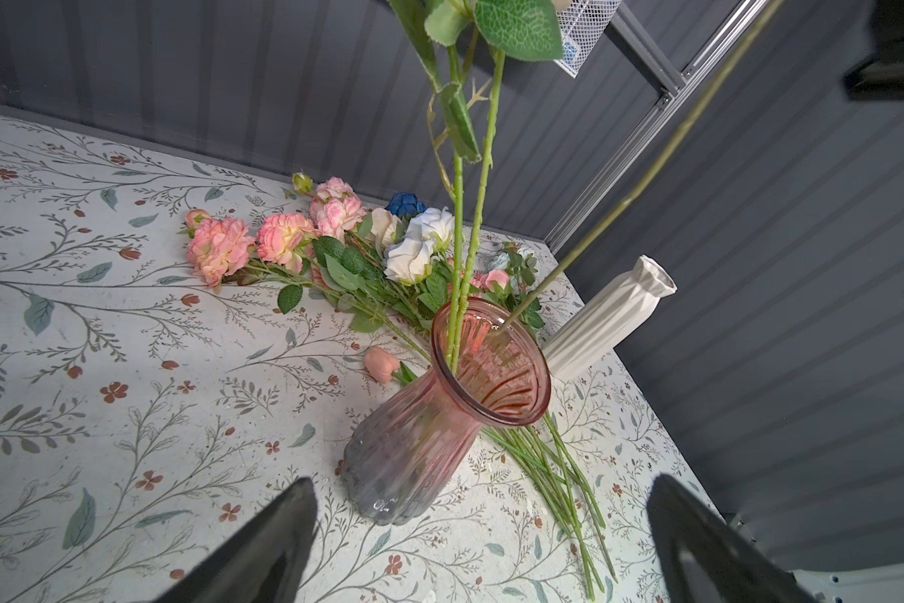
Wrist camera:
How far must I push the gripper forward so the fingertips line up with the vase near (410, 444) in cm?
12.6 cm.
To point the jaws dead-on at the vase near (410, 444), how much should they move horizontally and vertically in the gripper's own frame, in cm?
Left by 5.3 cm, down by 12.1 cm.
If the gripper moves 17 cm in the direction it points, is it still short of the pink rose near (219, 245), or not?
Yes.
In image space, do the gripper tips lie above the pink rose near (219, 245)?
No.
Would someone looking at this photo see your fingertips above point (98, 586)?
Yes.
